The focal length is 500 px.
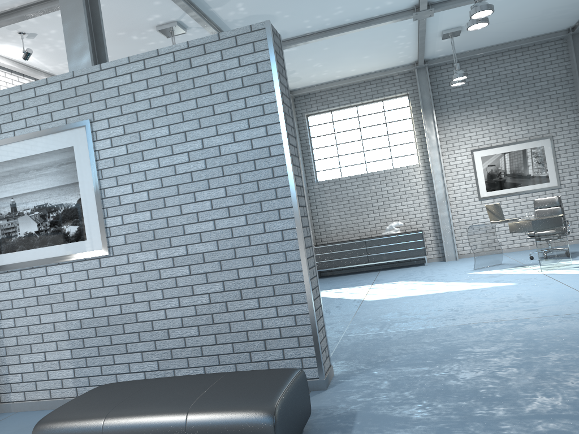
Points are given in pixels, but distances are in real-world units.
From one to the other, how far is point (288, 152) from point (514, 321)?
258cm

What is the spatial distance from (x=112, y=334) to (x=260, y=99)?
2.02 meters

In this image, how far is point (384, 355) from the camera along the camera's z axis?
3.91 m

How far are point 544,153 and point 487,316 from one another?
20.3ft

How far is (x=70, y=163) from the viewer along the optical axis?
3.75m

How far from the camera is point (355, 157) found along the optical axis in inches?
422

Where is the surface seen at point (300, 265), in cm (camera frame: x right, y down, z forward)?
(7, 33, 334)

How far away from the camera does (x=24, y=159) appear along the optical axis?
12.6ft

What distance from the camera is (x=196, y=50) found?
3509mm

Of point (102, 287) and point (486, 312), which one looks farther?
point (486, 312)

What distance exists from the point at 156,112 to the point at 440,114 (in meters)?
7.75

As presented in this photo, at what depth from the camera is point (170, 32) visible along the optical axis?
22.0 feet

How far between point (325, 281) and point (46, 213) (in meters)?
6.55

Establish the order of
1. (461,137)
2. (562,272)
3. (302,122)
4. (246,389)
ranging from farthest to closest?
(302,122)
(461,137)
(562,272)
(246,389)

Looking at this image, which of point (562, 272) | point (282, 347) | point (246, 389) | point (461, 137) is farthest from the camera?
point (461, 137)

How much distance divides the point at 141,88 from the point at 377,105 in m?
7.71

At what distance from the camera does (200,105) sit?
138 inches

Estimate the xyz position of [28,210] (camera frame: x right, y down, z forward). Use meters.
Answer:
(-2.00, -0.05, 3.84)

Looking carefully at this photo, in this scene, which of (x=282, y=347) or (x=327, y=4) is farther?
(x=327, y=4)

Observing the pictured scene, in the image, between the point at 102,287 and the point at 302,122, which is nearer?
the point at 102,287

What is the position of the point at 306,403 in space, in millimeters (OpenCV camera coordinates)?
(92, 995, 2669)

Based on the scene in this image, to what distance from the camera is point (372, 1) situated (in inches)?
271

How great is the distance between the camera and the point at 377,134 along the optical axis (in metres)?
10.6
